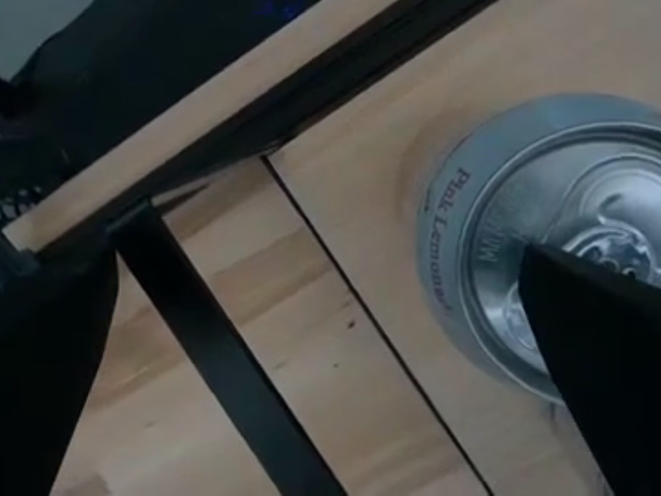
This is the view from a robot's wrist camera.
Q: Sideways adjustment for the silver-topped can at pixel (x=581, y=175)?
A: Right: 46 millimeters
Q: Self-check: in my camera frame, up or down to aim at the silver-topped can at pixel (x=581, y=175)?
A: Up
